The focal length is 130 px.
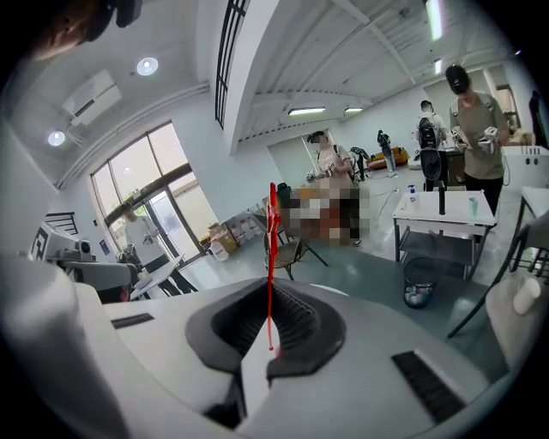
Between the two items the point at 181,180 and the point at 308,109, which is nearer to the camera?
the point at 308,109

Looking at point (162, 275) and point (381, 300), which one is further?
point (162, 275)

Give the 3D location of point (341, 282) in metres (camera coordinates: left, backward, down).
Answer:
(-0.630, -1.032, 0.605)

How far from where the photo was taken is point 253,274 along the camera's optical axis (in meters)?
1.997

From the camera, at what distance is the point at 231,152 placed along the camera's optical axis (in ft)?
11.500

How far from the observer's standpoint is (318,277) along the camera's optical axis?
4.014 ft

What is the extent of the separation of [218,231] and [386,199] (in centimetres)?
420.2

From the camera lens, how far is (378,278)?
858 millimetres

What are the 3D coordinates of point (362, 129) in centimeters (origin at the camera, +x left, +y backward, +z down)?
(-372.8, -416.2, -365.6)

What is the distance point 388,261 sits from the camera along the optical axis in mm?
930

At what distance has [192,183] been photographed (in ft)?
11.827

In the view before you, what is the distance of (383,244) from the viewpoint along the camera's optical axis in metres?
1.459

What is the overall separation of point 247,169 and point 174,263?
338.7 centimetres

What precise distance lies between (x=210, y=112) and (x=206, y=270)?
182.39 inches

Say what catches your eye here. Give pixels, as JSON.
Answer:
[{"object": "stick", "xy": [270, 257]}]

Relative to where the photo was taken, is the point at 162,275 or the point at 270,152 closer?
the point at 162,275

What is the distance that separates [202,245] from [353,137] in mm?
7759

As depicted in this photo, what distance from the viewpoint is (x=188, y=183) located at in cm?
356.4
